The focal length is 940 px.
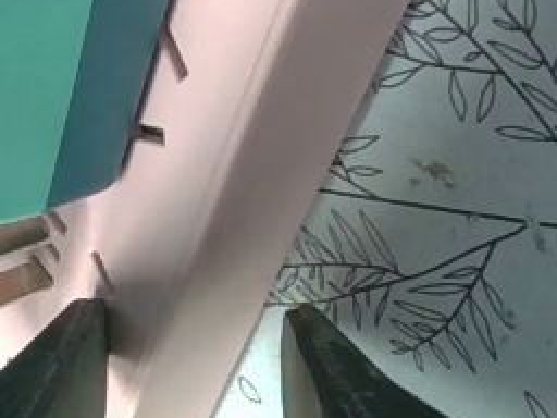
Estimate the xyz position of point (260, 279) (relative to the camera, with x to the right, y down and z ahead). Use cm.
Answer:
(-0.3, 1.1, 15.0)

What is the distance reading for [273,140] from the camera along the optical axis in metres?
0.122

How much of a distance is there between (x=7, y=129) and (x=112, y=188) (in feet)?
0.096

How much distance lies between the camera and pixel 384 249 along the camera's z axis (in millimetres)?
142

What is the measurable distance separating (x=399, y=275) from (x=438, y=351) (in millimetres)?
12

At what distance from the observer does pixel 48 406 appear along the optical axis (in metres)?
0.097

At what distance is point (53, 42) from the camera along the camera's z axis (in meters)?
0.104

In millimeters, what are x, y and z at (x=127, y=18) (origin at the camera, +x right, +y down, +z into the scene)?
(-18, -22, 110)

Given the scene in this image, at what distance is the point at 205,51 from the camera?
0.115 m

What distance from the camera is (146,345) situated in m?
0.144

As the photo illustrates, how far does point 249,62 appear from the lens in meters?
0.111

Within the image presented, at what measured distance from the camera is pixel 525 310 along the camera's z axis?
12.7cm

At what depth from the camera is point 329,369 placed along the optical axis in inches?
4.37

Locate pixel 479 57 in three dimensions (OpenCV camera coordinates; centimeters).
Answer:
(2.5, -1.9, 12.1)

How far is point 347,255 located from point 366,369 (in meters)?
0.037

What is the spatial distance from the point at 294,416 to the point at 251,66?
0.051 metres
